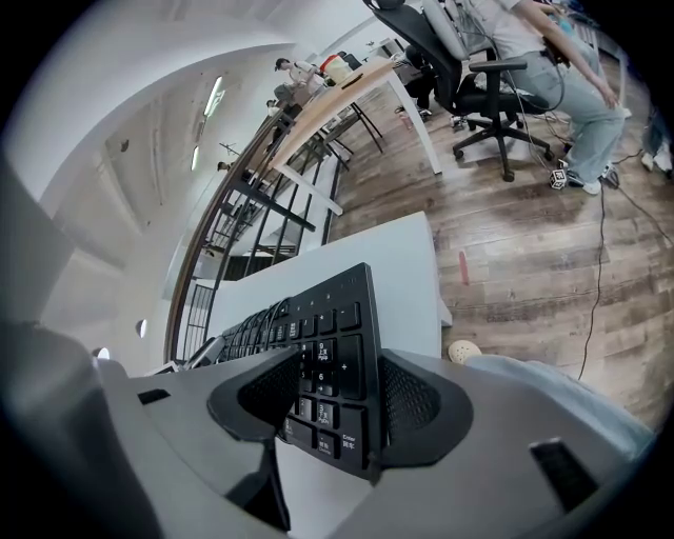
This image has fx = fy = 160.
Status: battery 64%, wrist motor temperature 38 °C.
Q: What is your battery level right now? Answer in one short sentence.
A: My battery is at 64%.
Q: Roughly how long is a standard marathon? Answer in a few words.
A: About 42.2 kilometres.
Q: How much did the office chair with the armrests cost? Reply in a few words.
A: I can't tell from a photo.
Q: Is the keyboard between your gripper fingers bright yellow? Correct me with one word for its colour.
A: Black
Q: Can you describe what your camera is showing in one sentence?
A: My gripper's two fingers are around the end of a keyboard on a white table, in a wood-floored room with a railing, desks, an office chair and several people.
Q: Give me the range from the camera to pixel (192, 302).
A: Somewhere near 165.0 inches.
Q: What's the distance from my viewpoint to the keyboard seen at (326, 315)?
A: Its depth is about 4.4 inches.
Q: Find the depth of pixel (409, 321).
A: About 4.0 inches from the camera.
